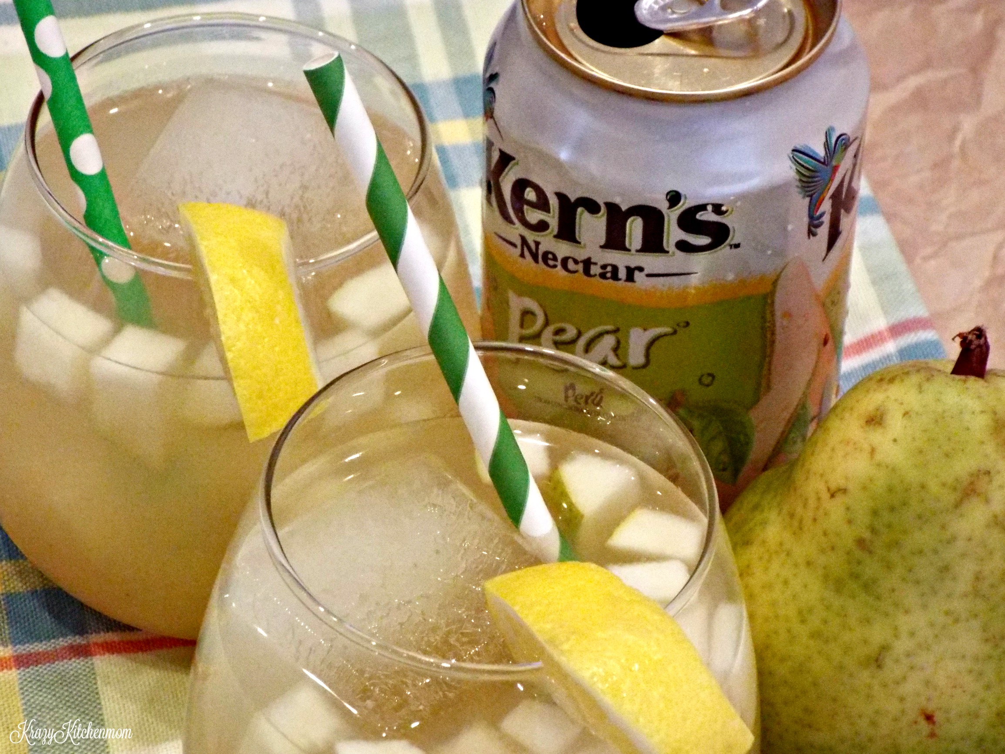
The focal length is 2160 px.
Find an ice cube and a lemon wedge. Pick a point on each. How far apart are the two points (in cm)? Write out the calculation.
Ice cube: pixel (398, 572), depth ≈ 34.3 cm
Lemon wedge: pixel (255, 311), depth ≈ 36.1 cm
Difference across the image ≈ 4.9 cm
Depth difference = 36.1 − 34.3 = 1.8 cm
Straight-line distance = √(difference across the image² + depth difference²) = √(4.9² + 1.8²) = 5.2 cm
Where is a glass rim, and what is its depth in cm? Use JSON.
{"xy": [441, 663], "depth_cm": 31.2}
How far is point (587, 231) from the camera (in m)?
0.38
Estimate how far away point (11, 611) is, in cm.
42.7
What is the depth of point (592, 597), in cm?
32.2
